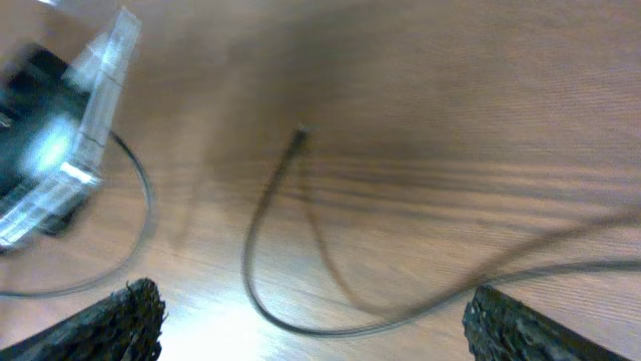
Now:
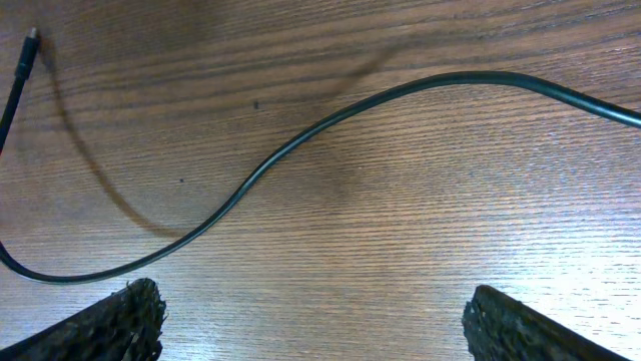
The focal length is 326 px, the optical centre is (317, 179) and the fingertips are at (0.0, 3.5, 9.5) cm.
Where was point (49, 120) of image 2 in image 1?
[294, 190]
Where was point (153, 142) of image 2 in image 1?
[375, 230]
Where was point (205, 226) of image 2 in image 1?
[411, 319]
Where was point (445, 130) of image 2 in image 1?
out of view
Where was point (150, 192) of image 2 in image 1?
[362, 269]
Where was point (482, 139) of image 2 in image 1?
out of view
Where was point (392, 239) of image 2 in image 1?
out of view
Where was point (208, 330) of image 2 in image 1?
out of view
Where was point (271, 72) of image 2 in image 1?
[506, 199]
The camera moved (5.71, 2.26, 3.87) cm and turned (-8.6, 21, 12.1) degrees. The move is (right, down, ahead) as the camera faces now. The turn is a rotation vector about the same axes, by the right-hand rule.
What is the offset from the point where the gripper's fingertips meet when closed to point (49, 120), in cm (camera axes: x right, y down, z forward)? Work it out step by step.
Match in image 1: (294, 190)
Lens distortion: small
With the camera's turn undone = (294, 190) rotated by (8.6, -21, -12.1) degrees = (163, 158)
Shift in x = 163 − 49 = 114 px
Pixels from centre = 163 − 317 = -154 px
Depth = (focal length × move right − pixels from centre × move ahead) ÷ shift = (326 × 5.71 − (-154) × 3.87) ÷ 114 = (1861.46 − (-595.98)) ÷ 114 = 2457.44 ÷ 114 = 21.6 cm
Right of the camera ≈ -18.0 cm
Down from the camera ≈ -3.9 cm
From the fingertips = (right, down, depth) − fingertips = (-18.0, -3.9, 21.6) − (0.0, 3.5, 9.5) = (-18.0, -7.4, 12.1) cm
Between the fingers? no
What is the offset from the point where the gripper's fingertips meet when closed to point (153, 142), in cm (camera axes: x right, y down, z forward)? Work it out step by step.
Match in image 1: (375, 230)
Lens distortion: small
With the camera's turn undone = (375, 230) rotated by (8.6, -21, -12.1) degrees = (259, 180)
Shift in x = 259 − 153 = 106 px
Pixels from centre = 259 − 317 = -58 px
Depth = (focal length × move right − pixels from centre × move ahead) ÷ shift = (326 × 5.71 − (-58) × 3.87) ÷ 106 = (1861.46 − (-224.46)) ÷ 106 = 2085.92 ÷ 106 = 19.7 cm
Right of the camera = (x − centre x) × depth ÷ focal length = (153 − 317) × 19.7 ÷ 326 = -9.9 cm
Down from the camera = (y − centre y) × depth ÷ focal length = (142 − 179) × 19.7 ÷ 326 = -2.2 cm
From the fingertips = (right, down, depth) − fingertips = (-9.9, -2.2, 19.7) − (0.0, 3.5, 9.5) = (-9.9, -5.7, 10.2) cm
Between the fingers? no
